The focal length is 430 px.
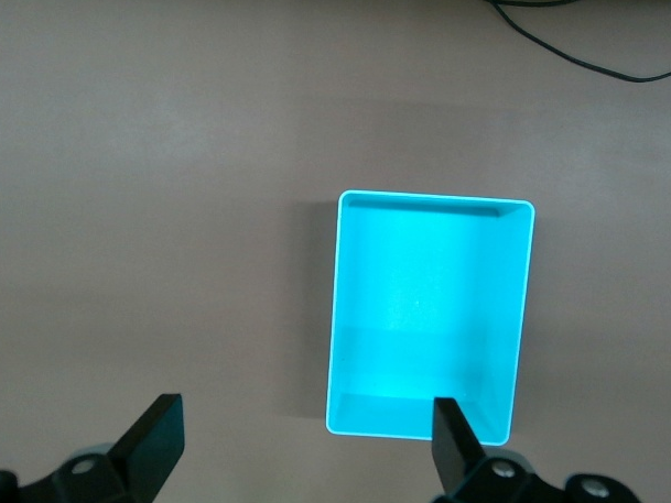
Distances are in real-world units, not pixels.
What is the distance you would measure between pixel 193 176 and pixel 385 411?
443 mm

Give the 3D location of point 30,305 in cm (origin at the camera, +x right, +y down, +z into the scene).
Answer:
(-47.6, 8.4, 66.3)

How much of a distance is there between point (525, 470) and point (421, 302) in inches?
21.24

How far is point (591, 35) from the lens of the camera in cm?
58.5

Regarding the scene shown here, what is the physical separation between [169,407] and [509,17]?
0.660 meters

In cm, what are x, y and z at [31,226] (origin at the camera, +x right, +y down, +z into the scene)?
(-46.5, -3.9, 65.0)

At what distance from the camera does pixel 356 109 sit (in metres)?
0.611

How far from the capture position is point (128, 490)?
113 millimetres

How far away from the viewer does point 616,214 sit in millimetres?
608

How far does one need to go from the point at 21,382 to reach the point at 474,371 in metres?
0.711

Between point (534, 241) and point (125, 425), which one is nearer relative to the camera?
point (534, 241)

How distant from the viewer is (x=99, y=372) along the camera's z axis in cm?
67.0

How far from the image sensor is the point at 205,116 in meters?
0.621

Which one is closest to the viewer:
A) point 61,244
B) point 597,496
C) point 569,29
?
point 597,496

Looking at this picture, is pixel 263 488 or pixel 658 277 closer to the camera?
pixel 658 277

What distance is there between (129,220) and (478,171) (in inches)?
20.57

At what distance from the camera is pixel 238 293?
0.646 metres

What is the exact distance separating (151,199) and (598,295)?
0.679 metres

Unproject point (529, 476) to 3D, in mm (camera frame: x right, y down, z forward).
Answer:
(47, 55, 102)

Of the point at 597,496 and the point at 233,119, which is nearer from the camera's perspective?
the point at 597,496

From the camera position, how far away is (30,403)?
0.680 meters

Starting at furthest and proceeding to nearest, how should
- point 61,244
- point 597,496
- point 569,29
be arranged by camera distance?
1. point 61,244
2. point 569,29
3. point 597,496

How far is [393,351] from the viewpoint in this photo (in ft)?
2.116
